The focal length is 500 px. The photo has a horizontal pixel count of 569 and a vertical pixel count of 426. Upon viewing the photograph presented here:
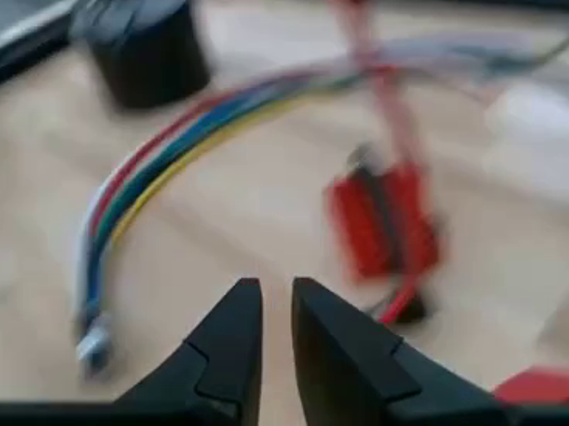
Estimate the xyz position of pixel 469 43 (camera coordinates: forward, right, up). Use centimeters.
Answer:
(41.0, 14.4, 13.3)

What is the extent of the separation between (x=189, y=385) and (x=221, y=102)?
377mm

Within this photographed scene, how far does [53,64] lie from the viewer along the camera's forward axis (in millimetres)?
569

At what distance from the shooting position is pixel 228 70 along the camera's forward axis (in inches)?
18.23

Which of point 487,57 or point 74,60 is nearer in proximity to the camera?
point 487,57

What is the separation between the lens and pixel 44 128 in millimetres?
449

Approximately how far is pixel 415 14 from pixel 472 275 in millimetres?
310

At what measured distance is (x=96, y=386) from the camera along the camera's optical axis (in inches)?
9.22

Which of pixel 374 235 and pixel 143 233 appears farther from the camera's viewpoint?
pixel 143 233

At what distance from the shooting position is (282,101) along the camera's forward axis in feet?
1.314

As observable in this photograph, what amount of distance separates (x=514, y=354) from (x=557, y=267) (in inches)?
2.10

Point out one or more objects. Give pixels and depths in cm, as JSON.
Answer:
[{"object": "small red rectangular block", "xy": [384, 224], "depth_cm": 25.6}]

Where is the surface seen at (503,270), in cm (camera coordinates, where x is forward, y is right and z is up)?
(24.7, 10.2, -2.7)

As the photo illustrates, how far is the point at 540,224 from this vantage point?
0.264 metres

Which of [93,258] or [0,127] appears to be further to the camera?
[0,127]

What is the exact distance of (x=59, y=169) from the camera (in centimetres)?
39.2

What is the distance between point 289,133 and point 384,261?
0.498ft

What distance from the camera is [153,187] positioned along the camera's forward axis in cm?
34.5
